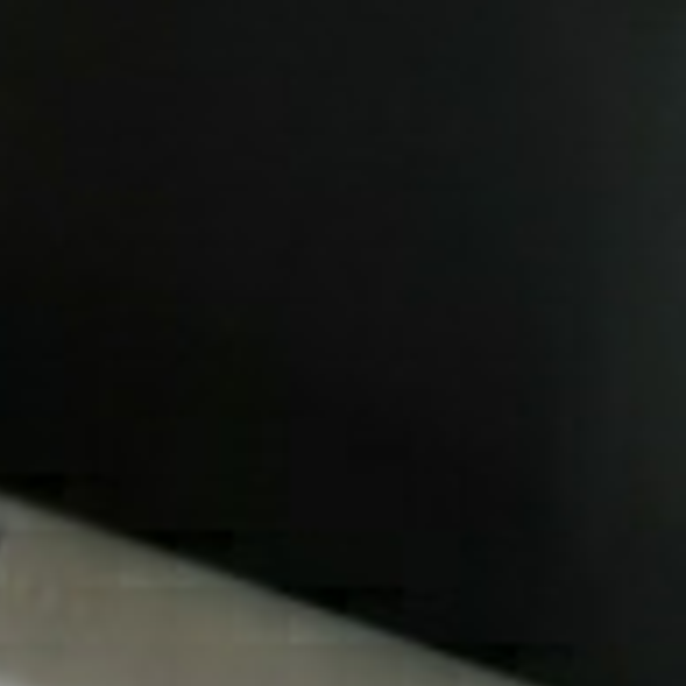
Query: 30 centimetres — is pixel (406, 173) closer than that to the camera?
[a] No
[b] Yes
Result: [b] Yes
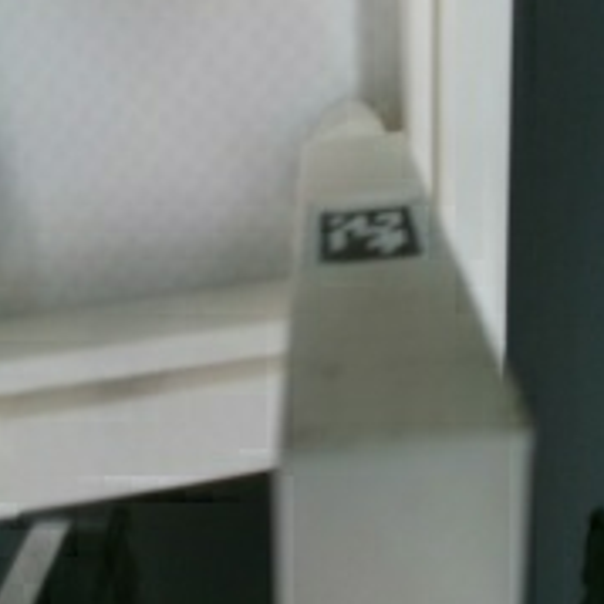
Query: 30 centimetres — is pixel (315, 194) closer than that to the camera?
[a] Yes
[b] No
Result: [a] Yes
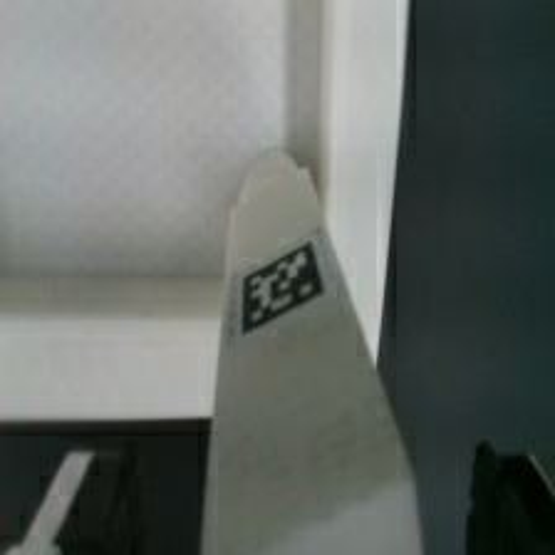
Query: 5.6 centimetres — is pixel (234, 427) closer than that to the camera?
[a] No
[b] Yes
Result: [a] No
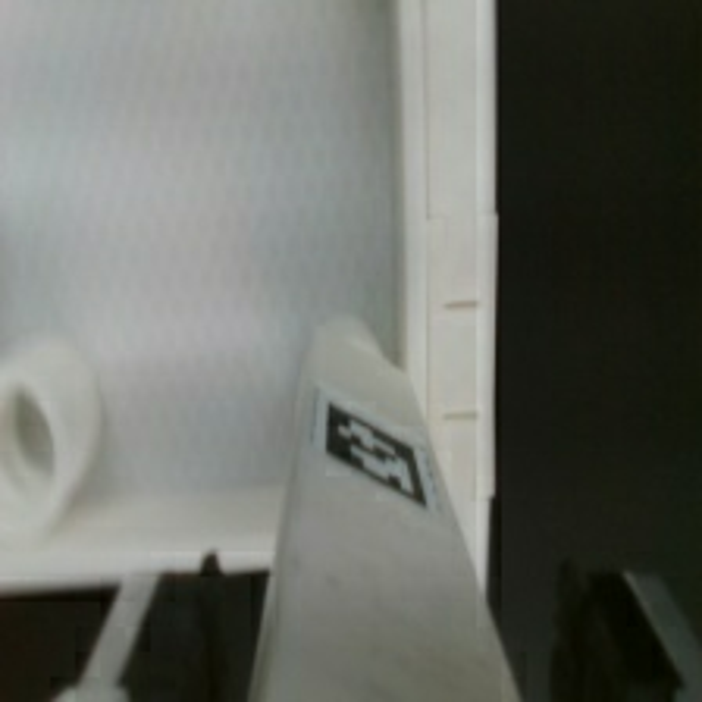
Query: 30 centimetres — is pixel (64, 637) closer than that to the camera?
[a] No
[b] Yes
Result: [b] Yes
